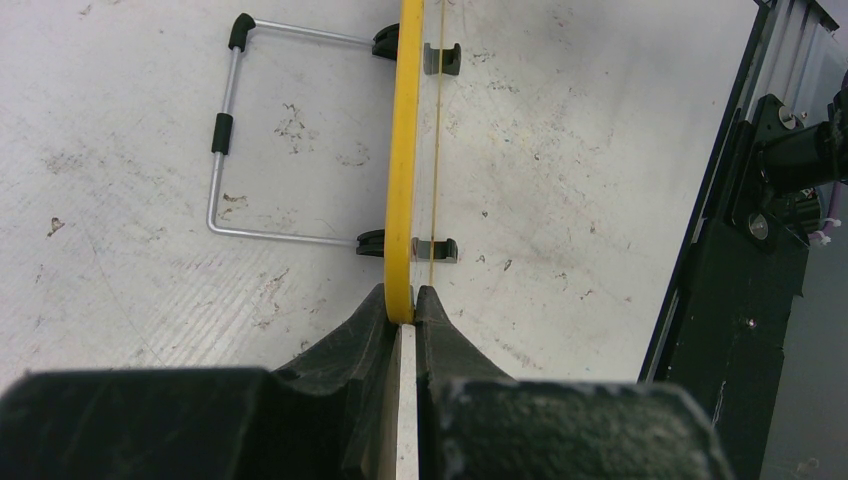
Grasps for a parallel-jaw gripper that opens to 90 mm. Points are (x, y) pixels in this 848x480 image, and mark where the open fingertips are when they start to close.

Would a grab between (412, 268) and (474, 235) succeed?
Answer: No

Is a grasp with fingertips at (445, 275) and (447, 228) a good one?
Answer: Yes

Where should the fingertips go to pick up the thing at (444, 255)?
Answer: [[443, 290], [444, 214]]

